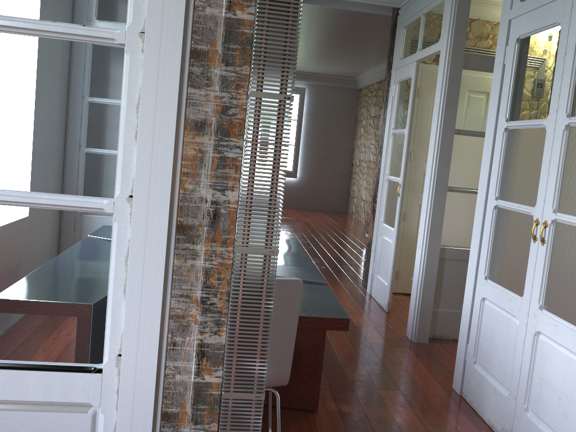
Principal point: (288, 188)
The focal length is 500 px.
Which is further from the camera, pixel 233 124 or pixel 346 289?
pixel 346 289

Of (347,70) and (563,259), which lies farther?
(347,70)

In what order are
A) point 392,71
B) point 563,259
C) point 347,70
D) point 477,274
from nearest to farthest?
1. point 563,259
2. point 477,274
3. point 392,71
4. point 347,70

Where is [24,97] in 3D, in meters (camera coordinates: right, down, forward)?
(-0.66, -0.23, 1.25)

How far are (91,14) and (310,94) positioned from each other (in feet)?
32.5

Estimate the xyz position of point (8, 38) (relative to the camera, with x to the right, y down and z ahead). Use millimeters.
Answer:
(-694, -372, 1237)

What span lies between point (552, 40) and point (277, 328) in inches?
74.9

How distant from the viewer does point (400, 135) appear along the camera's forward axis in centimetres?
446

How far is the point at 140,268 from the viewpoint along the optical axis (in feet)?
4.26

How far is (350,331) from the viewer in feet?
12.6

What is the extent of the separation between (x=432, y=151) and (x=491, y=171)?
848 mm

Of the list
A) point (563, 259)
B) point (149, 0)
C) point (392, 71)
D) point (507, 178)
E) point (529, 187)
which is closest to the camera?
point (149, 0)

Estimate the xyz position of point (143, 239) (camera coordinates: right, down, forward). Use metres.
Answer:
(-0.37, 0.13, 1.29)

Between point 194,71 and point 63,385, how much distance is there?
0.89m

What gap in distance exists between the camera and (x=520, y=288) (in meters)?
2.48

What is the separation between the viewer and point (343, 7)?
497cm

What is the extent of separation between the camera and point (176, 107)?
1.27 metres

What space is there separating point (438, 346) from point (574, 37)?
237 centimetres

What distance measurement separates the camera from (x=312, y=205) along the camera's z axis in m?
11.2

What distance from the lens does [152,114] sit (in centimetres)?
127

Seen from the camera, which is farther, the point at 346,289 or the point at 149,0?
the point at 346,289

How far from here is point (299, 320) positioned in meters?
2.11

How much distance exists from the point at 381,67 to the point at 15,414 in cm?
860
